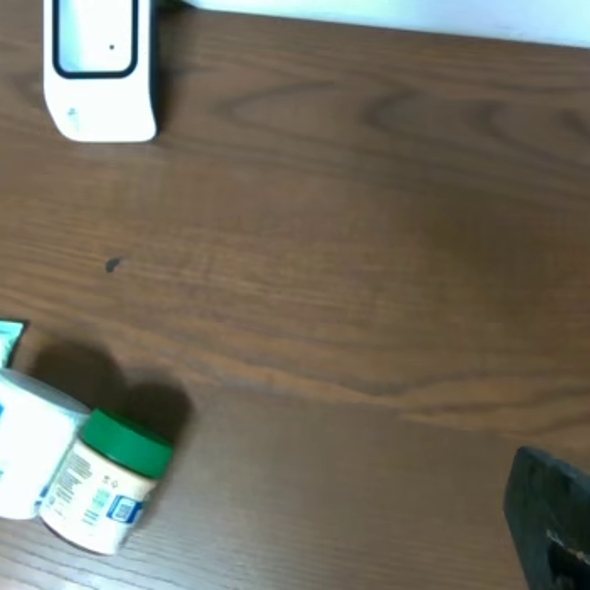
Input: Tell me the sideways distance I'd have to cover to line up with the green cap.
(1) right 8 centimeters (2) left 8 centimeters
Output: 2
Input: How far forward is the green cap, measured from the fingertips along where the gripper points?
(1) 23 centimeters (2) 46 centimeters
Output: 1
